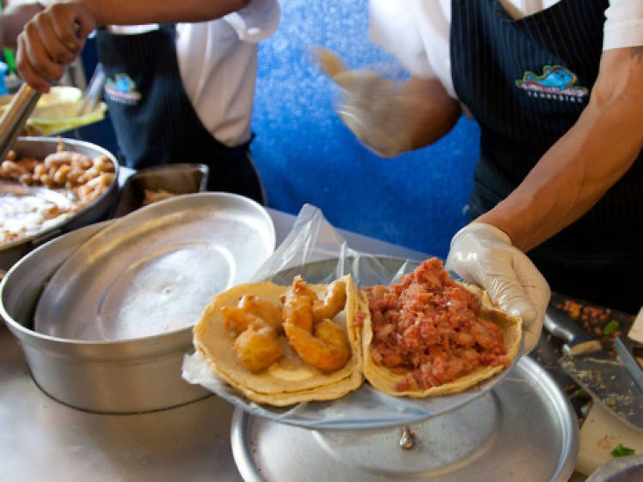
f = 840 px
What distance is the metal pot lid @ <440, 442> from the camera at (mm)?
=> approx. 706 millimeters
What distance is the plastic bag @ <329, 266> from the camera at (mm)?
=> approx. 820 millimeters
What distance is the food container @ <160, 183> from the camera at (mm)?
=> approx. 1144 millimeters
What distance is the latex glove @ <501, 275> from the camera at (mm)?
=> approx. 746 millimeters
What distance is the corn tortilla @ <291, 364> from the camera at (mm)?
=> approx. 689 millimeters
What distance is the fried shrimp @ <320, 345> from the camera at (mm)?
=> approx. 677 millimeters
